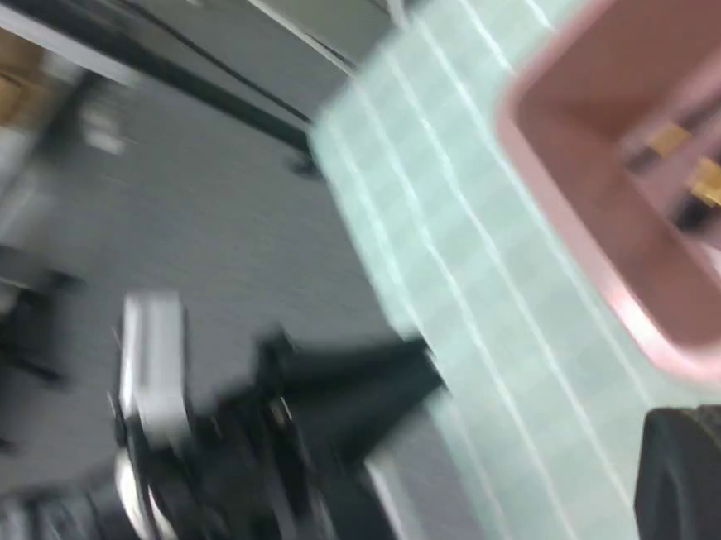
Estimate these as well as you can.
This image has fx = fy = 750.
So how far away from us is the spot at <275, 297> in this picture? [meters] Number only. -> 1.85
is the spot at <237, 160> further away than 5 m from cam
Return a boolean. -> False
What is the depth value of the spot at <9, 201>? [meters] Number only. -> 3.32
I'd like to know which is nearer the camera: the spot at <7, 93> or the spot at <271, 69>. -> spot at <271, 69>
